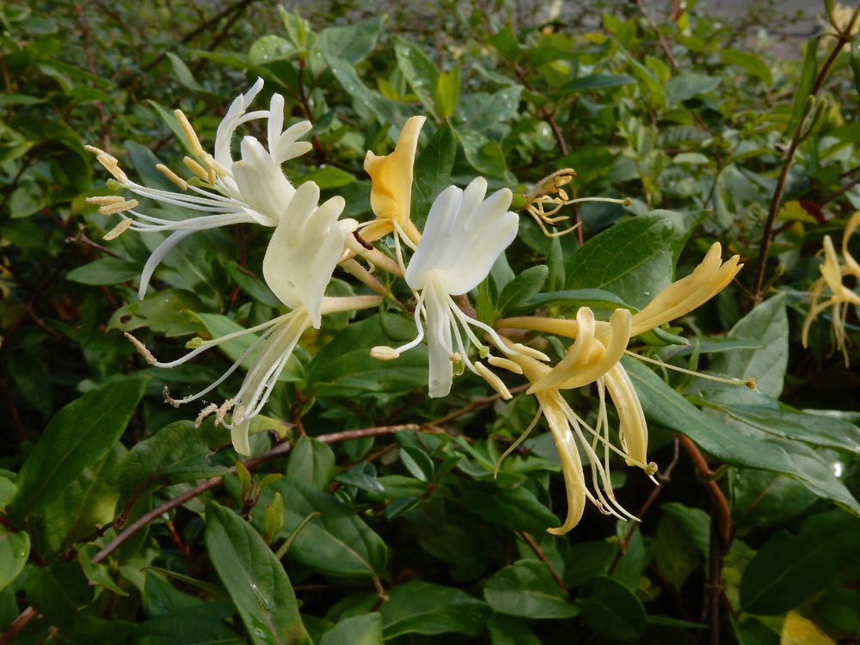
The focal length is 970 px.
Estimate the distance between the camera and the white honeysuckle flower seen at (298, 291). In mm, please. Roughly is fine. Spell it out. One hundred sixty millimetres.
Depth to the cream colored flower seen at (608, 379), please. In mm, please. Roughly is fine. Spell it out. One hundred sixty-seven millimetres.
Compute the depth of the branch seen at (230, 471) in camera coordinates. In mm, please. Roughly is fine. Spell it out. Two hundred three millimetres.
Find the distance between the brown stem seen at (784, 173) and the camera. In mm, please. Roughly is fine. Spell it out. Two hundred twenty-eight millimetres.
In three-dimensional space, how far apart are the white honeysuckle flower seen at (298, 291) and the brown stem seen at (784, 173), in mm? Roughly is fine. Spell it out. One hundred twenty-nine millimetres.
